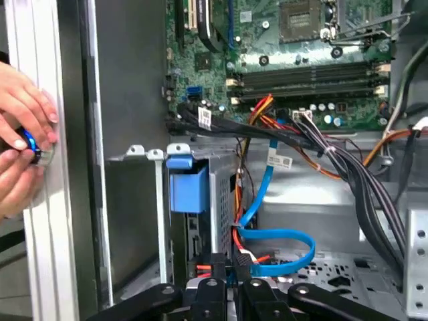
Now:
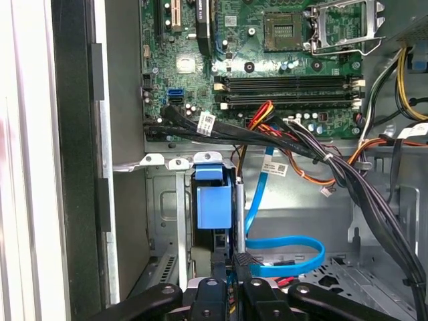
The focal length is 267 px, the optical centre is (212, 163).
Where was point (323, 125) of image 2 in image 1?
[343, 116]
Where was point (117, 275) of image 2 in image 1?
[108, 243]
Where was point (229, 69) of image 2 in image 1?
[243, 64]
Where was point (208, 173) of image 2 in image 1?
[178, 163]
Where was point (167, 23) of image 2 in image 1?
[186, 26]
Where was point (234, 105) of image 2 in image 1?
[244, 100]
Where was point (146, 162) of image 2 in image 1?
[131, 153]
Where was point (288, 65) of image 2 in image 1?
[304, 55]
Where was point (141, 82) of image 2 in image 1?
[164, 82]
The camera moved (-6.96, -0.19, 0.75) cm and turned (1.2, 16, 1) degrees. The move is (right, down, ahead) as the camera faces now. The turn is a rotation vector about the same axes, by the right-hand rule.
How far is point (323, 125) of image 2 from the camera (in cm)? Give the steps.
Same point in image 1: (343, 116)
Lens distortion: small
Without the rotation = (343, 116) rotated by (-1.2, -16, -1) degrees = (259, 124)
Shift in x = 259 - 323 = -64 px
Pixels from centre = 259 - 212 = 47 px
Depth = (focal length * move right - pixels from centre * move ahead) / shift = (267 * (-6.96) - 47 * 0.75) / (-64) = (-1858.32 - 35.25) / (-64) = -1893.57 / (-64) = 29.6 cm
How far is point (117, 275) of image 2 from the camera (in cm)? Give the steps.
Same point in image 1: (108, 243)
Lens distortion: small
Without the rotation = (108, 243) rotated by (-1.2, -16, -1) degrees = (9, 266)
Shift in x = 9 - 117 = -108 px
Pixels from centre = 9 - 212 = -203 px
Depth = (focal length * move right - pixels from centre * move ahead) / shift = (267 * (-6.96) - (-203) * 0.75) / (-108) = (-1858.32 - (-152.25)) / (-108) = -1706.07 / (-108) = 15.8 cm
